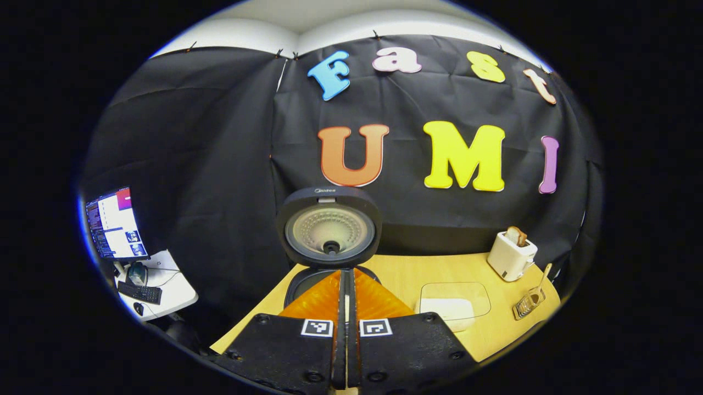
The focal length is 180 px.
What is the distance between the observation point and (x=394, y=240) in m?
0.697

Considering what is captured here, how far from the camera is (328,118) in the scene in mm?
717

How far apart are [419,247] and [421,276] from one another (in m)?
0.168

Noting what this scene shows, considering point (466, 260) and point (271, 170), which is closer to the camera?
point (466, 260)

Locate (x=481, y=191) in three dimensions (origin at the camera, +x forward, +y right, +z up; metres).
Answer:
(0.508, 0.479, 0.032)

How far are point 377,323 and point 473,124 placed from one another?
69.8 cm

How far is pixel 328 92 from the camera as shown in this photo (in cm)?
69.1

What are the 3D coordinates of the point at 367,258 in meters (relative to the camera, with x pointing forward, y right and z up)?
(0.397, 0.040, -0.163)

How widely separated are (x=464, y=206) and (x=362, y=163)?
444 mm

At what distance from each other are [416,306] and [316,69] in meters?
1.233

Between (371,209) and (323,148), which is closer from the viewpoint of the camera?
(371,209)

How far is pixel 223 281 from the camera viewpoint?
2.141 ft

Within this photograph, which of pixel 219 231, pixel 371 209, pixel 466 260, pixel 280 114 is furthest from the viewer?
pixel 280 114

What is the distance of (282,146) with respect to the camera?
77.5 centimetres

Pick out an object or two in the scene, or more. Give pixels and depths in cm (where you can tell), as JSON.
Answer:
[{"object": "white rice container", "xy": [450, 306], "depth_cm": 33.5}, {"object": "holder", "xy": [528, 303]}, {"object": "wooden table", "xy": [406, 274], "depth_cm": 55.7}, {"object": "monitor", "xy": [112, 222]}, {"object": "rice cooker", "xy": [307, 281], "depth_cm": 35.3}]

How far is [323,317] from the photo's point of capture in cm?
7.4

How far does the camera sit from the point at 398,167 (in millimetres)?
632

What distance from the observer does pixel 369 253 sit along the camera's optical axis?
38.8 cm
